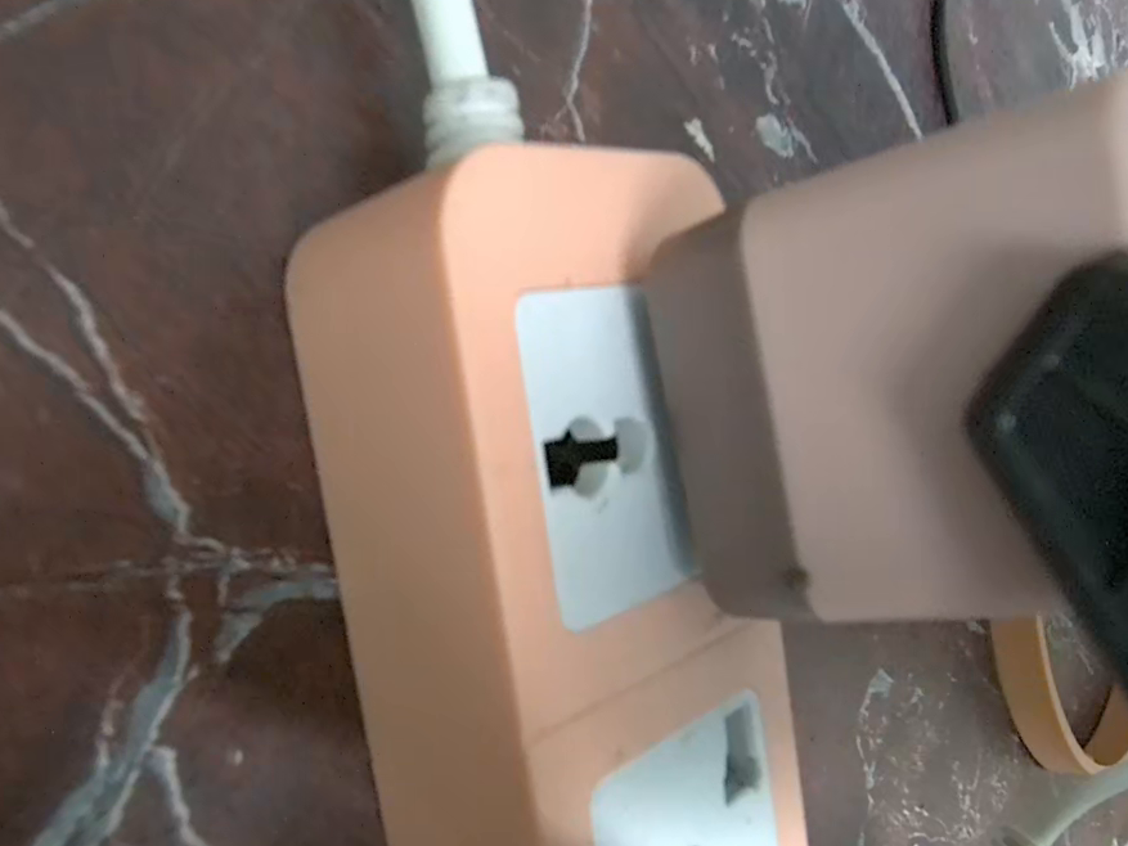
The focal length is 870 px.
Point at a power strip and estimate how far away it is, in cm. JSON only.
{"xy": [575, 707], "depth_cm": 9.3}
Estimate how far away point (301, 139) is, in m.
0.106
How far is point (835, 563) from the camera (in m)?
0.084
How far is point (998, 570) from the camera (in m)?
0.076
